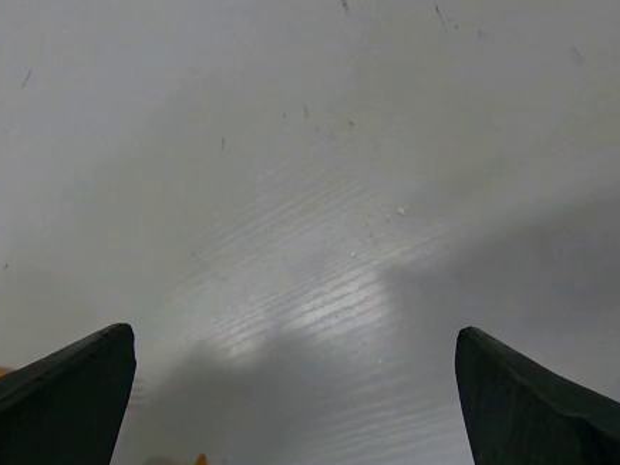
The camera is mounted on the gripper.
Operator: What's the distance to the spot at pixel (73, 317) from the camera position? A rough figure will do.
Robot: 32 cm
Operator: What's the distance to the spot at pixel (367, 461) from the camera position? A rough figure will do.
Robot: 25 cm
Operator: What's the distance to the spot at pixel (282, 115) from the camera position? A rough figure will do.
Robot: 27 cm
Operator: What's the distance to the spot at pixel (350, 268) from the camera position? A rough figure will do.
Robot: 25 cm
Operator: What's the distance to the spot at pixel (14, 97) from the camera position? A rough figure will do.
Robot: 34 cm
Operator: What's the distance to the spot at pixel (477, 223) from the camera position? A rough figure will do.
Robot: 23 cm
